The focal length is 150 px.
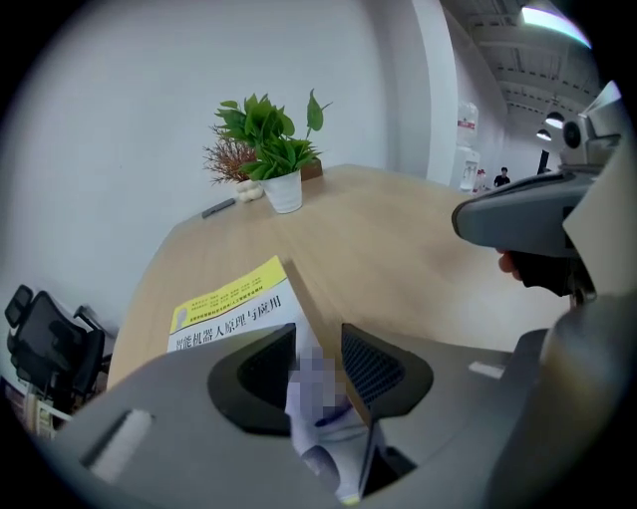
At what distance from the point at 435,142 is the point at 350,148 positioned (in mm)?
621

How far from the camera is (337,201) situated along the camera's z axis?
0.389 meters

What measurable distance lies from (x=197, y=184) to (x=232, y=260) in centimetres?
57.9

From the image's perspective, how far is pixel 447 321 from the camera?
0.407 feet

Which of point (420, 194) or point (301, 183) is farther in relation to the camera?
point (301, 183)

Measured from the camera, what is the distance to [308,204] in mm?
402

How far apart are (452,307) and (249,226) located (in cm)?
42.1

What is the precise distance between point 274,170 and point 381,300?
0.322 metres

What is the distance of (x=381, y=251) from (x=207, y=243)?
0.404 meters

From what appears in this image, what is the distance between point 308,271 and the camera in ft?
0.699

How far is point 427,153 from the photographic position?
2.545ft

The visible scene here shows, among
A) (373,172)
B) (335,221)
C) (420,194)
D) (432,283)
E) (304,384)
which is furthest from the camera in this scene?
(373,172)

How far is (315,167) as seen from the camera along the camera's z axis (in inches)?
24.07

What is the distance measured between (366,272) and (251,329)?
15.6cm

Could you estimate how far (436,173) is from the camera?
0.888m

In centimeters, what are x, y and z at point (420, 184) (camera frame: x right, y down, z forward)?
(34.3, -23.4, 42.4)

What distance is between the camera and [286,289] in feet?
0.604

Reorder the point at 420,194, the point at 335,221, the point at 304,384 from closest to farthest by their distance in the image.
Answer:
the point at 304,384
the point at 335,221
the point at 420,194

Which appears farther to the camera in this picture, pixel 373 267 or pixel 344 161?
pixel 344 161

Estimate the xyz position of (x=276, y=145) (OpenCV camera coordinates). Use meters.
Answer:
(-0.090, -0.235, 0.276)

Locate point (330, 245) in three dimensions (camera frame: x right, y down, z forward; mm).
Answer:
(20, -15, 250)

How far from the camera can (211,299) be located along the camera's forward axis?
18.4 centimetres
